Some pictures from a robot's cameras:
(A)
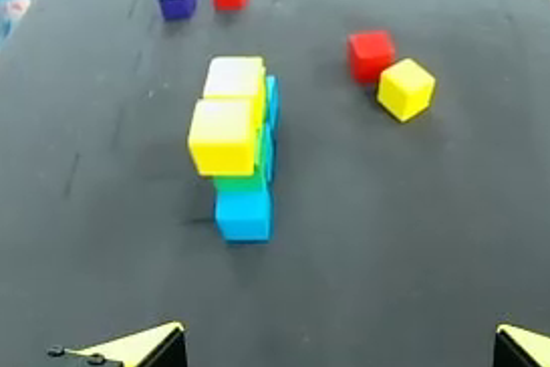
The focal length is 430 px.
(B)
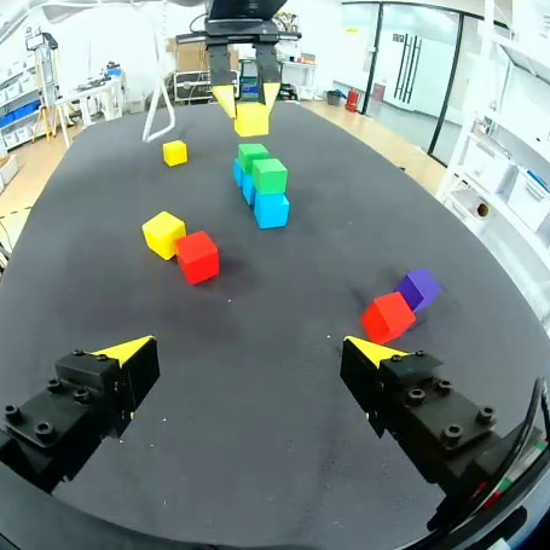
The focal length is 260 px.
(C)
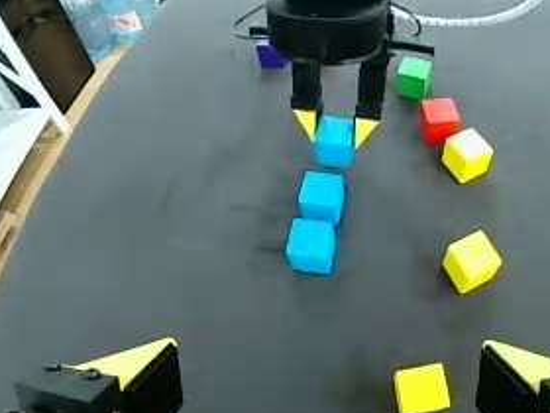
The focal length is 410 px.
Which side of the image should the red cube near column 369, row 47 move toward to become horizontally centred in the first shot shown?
left
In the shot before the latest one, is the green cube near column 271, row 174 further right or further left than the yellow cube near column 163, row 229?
right
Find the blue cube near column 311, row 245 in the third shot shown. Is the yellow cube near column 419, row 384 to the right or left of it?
right
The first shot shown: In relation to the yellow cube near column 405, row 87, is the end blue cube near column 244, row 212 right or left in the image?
left
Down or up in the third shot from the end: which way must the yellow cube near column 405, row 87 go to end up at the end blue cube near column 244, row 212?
down
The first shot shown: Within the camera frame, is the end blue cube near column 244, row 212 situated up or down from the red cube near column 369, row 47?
down
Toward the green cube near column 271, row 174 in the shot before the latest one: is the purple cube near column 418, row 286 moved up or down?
up
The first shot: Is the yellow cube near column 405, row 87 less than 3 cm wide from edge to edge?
no
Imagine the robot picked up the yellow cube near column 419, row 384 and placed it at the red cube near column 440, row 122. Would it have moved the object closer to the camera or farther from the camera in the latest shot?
farther
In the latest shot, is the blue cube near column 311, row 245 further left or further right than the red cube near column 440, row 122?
left
